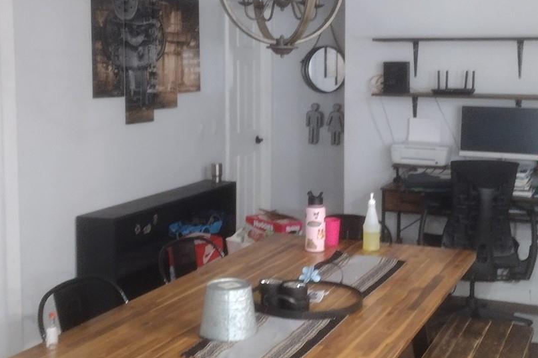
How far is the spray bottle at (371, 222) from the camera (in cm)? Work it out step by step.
Edges: (372, 192), (371, 252)
Real size ≈ 27.7 cm
Size in the image = √((372 − 371)² + (252 − 192)²) = 60 px
Focal length ≈ 830 px
Distance = focal length × real size ÷ size in the image = 830 × 27.7 ÷ 60 = 383.2 cm
